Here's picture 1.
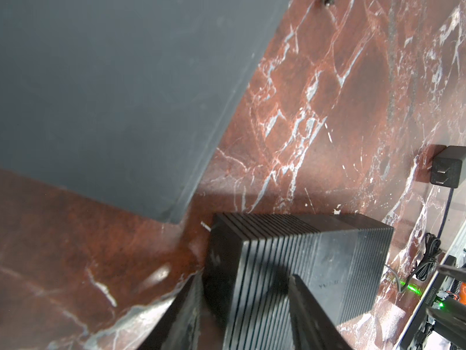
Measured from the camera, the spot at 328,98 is 12.2cm away.
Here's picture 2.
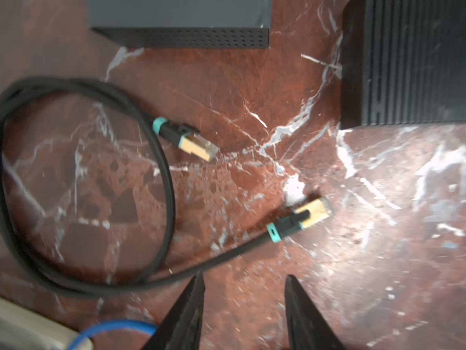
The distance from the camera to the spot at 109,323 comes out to 17.5cm.
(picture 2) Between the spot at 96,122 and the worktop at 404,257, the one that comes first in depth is the worktop at 404,257.
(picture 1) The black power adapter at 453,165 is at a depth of 21.4cm.
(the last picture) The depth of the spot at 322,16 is 11.6cm.
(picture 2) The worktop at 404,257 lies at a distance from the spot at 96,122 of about 23.8cm.
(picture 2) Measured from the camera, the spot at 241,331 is 15.8cm away.
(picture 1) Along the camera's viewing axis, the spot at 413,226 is 24.0cm out.
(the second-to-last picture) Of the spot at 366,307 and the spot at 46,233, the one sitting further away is the spot at 366,307.
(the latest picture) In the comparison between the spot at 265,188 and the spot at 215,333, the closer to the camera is the spot at 265,188.
